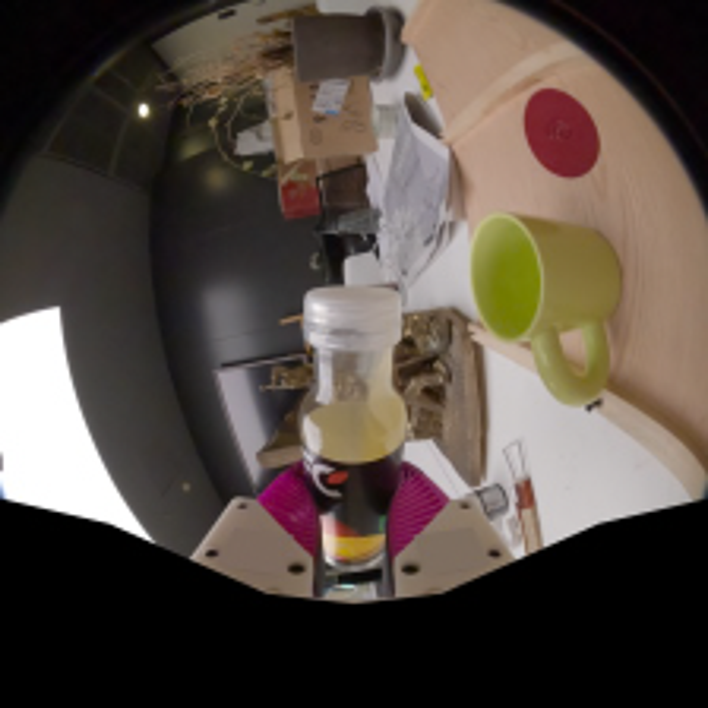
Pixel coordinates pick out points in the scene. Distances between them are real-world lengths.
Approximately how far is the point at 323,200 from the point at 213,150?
166.9 cm

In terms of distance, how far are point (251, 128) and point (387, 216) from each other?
1.975 m

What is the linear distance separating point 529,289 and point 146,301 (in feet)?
9.479

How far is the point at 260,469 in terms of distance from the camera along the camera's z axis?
2566 mm

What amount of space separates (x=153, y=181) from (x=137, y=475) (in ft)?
9.700

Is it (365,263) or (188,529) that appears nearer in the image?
(365,263)

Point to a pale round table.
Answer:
(617, 222)

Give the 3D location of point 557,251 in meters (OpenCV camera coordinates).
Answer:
(0.102, -0.051, 0.104)

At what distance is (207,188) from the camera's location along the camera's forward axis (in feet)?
6.679

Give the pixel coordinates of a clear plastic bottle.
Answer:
(352, 406)

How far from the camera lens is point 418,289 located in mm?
593

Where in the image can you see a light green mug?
(538,292)

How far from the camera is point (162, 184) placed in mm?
1956

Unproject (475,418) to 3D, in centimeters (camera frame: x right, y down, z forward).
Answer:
(16.9, 9.3, 35.5)

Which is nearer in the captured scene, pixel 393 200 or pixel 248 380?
pixel 393 200

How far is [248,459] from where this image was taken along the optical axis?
2.535 m

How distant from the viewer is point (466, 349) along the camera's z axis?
0.349 metres

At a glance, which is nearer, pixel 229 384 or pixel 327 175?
pixel 327 175

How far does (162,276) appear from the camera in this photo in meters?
2.175

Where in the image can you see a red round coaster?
(561, 134)

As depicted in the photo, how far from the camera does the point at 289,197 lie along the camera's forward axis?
1741 millimetres
